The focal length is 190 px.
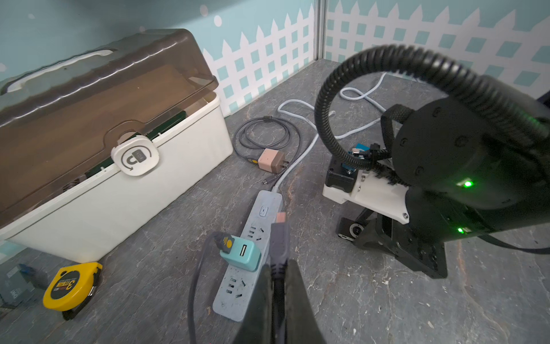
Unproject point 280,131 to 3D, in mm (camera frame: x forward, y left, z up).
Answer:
(487, -5, 84)

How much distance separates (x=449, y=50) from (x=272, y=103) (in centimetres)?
49.2

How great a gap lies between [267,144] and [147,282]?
322mm

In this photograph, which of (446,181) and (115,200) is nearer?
(446,181)

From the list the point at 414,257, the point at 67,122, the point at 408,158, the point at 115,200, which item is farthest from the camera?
the point at 115,200

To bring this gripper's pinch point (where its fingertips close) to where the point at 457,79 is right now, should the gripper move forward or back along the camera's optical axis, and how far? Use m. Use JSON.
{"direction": "back", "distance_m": 0.030}

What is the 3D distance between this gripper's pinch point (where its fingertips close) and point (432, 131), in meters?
0.129

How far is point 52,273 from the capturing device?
0.316 metres

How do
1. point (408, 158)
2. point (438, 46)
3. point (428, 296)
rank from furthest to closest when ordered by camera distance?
point (438, 46), point (428, 296), point (408, 158)

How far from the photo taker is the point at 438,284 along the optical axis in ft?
0.825

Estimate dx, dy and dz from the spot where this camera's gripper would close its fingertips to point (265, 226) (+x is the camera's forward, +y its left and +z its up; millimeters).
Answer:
(204, 19, -36)

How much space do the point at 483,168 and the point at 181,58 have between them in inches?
13.62

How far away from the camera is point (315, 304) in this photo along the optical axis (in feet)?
0.828

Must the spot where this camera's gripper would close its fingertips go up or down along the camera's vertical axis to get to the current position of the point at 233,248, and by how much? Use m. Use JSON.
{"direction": "down", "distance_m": 0.044}

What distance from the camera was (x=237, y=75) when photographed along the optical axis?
0.568 metres

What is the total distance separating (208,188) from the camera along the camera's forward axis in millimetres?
393

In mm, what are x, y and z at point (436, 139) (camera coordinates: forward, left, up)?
(124, -102, 17)

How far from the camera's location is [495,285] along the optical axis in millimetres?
244

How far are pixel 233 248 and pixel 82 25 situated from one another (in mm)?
424

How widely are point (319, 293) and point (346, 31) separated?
746 mm

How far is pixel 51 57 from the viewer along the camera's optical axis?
0.312 m

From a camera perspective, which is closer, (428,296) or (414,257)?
(414,257)

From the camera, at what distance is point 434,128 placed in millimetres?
126

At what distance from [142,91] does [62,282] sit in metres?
0.285

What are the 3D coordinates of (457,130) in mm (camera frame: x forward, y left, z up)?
(113, -106, 20)

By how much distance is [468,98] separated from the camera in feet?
0.223

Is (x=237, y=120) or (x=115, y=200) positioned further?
(x=237, y=120)
